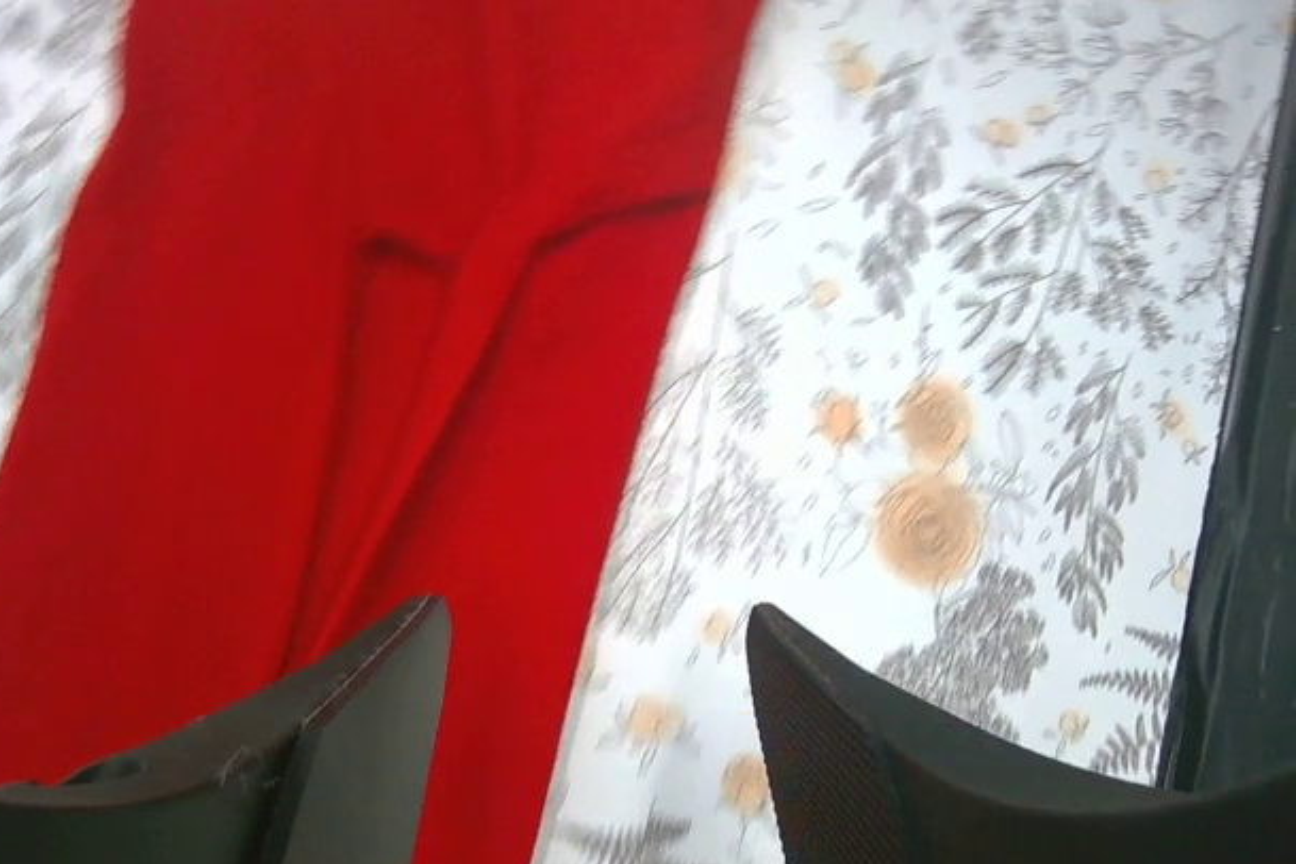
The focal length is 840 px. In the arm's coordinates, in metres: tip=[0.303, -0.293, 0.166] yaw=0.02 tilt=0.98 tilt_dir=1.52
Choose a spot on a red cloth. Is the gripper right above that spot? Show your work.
Red cloth: pixel (375, 254)
Going straight down, the gripper lands at: (554, 610)
Gap right in the picture ≈ -0.065 m
Gap up in the picture ≈ 0.124 m
Picture right, in the arm's axes = (cos(yaw), sin(yaw)) = (cos(0.02), sin(0.02)) = (1.000, 0.020)
Picture up, in the arm's axes = (-sin(yaw), cos(yaw)) = (-0.020, 1.000)
Move = gap right * picture right + gap up * picture up = -0.065 * (1.000, 0.020) + 0.124 * (-0.020, 1.000) = (-0.067, 0.123) m
Goal = tip + move = (0.303, -0.293) + (-0.067, 0.123) = (0.236, -0.170) m
Length of the move = sqrt((-0.067)^2 + 0.123^2) = 0.140 m
Lined up (within 0.02 m)? 0.140 >= 0.02, so no
